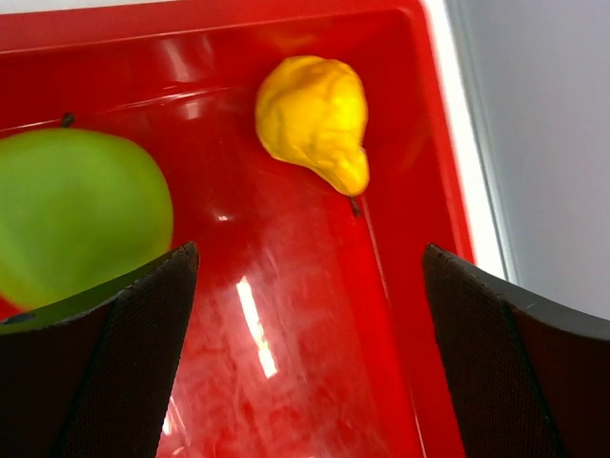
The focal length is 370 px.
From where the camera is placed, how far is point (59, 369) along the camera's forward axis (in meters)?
0.07

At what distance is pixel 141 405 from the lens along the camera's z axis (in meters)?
0.10

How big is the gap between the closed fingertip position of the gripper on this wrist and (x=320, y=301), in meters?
0.12

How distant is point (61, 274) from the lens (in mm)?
133

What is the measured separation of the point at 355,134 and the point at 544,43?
0.688 ft

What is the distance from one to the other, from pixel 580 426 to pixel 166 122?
8.54 inches

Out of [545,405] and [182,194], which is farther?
[182,194]

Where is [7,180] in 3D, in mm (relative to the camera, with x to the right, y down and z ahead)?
(-102, -17, 124)

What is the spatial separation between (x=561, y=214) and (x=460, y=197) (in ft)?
0.62

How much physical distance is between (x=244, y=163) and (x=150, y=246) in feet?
0.31

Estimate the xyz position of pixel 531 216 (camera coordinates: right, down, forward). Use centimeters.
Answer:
(21.6, -1.4, 35.9)

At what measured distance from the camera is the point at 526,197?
1.165ft

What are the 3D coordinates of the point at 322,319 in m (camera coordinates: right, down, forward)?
(0.009, 0.062, 0.262)

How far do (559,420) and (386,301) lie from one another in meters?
0.22

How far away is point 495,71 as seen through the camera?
1.089ft

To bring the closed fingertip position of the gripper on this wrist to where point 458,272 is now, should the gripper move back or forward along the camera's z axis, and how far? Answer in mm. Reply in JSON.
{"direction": "back", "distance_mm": 33}

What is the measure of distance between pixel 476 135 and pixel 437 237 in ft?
0.52

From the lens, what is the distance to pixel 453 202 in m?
0.21

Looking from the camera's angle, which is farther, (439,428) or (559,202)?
(559,202)

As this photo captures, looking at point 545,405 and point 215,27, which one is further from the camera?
point 215,27

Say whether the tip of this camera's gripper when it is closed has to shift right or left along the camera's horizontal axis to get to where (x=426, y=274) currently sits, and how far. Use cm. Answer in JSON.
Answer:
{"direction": "right", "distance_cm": 4.8}

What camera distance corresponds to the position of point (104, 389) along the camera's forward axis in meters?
0.09

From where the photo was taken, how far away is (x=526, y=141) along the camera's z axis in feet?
1.10

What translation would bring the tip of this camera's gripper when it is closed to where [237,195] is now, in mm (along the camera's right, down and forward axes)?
(-43, -39, 82)

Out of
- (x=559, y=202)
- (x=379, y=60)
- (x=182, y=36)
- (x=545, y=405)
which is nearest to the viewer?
(x=545, y=405)

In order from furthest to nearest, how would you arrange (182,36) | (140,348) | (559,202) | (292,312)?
(559,202), (292,312), (182,36), (140,348)

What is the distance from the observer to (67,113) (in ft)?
0.61
